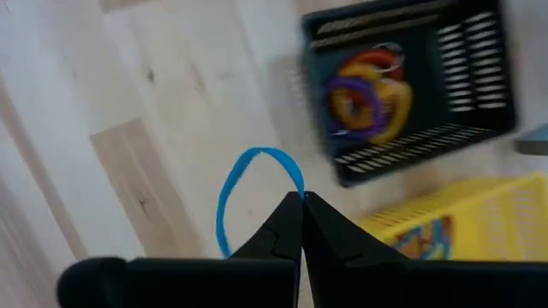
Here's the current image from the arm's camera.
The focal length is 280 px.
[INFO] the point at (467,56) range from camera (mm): 226
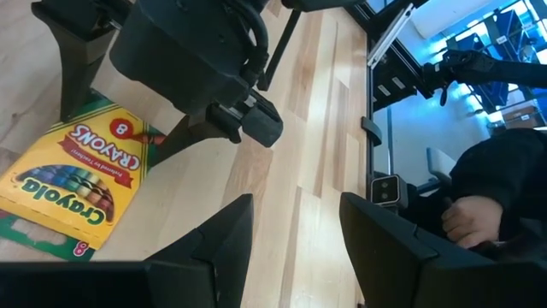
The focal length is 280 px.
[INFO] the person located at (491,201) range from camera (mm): 447
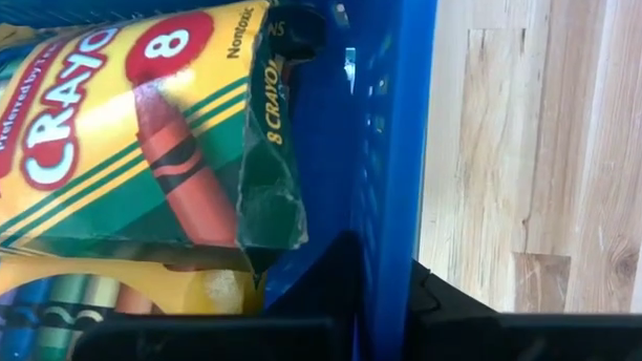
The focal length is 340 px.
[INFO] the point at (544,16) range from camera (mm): 232
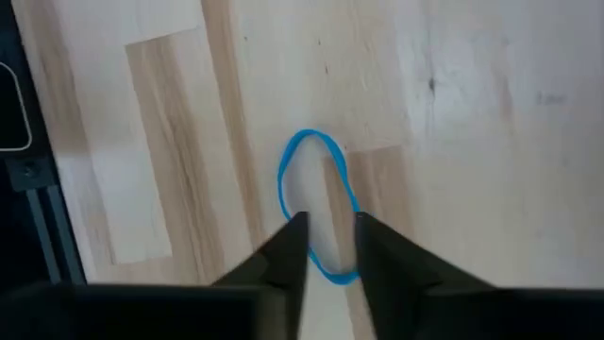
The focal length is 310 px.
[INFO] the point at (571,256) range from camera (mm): 143
